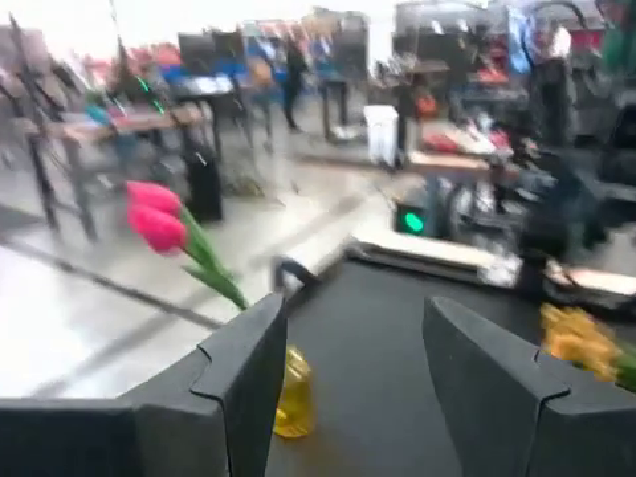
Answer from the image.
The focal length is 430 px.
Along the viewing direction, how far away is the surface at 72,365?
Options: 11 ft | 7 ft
7 ft
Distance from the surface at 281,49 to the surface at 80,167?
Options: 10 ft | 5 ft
10 ft
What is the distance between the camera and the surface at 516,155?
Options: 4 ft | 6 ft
6 ft
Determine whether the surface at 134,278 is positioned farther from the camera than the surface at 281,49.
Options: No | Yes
No
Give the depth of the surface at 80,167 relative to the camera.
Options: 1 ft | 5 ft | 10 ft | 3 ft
10 ft
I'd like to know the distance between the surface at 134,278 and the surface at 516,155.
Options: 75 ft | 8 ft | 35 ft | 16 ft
8 ft
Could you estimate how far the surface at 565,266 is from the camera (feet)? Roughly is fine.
3 ft
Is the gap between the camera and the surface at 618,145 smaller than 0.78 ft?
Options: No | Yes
No
